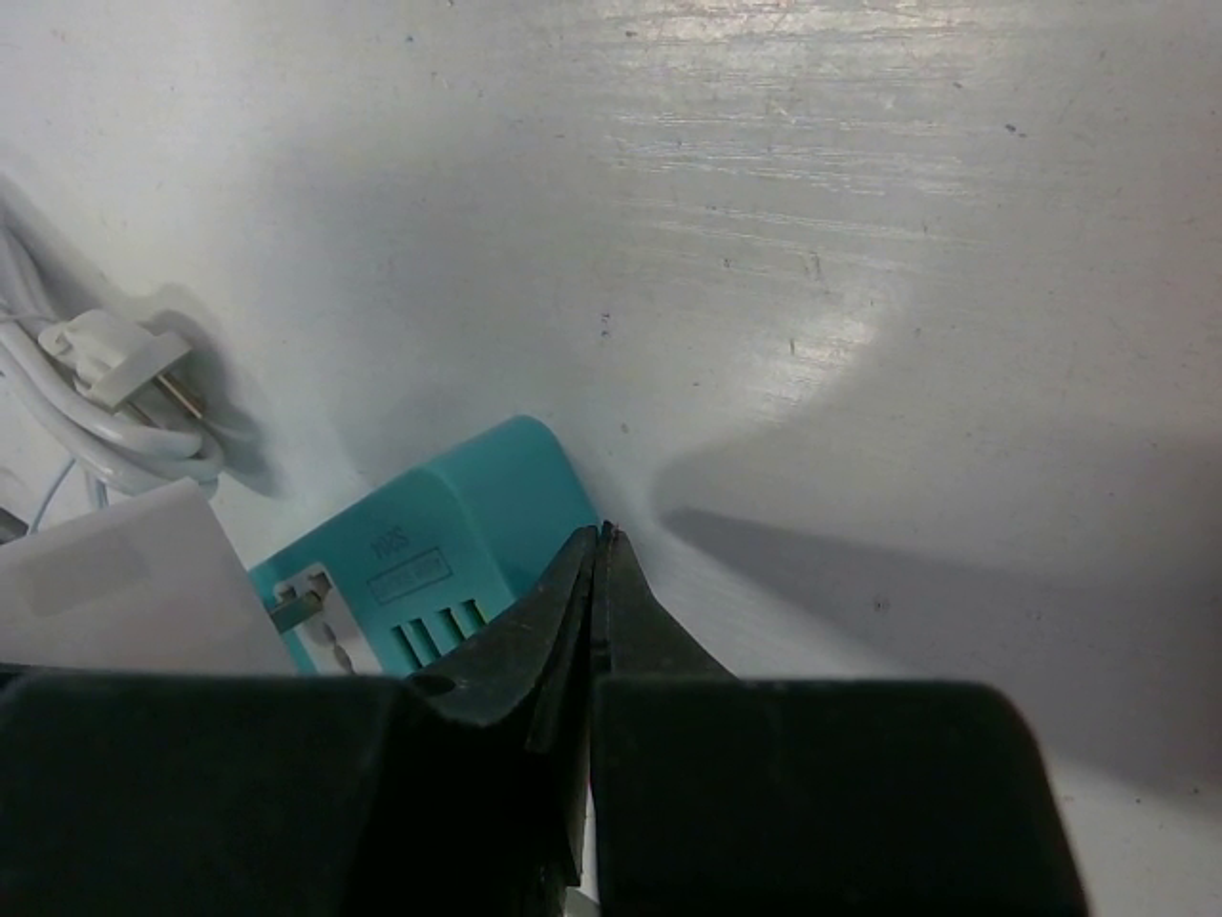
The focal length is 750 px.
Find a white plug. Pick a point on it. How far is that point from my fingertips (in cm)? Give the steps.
Where the fingertips would meet: pixel (599, 548), depth ~ 14.9 cm
White plug: pixel (117, 358), depth ~ 22.6 cm
Ahead = object depth - fingertip depth = 22.6 - 14.9 = 7.7 cm
Right of the fingertips ~ -15.0 cm
Down from the fingertips ~ -4.8 cm
Total distance = sqrt(ahead**2 + right**2 + down**2) = sqrt(7.7**2 + (-15.0)**2 + (-4.8)**2) = 17.5 cm
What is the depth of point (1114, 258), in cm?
10.0
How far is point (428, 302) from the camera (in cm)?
17.8
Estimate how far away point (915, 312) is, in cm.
11.7
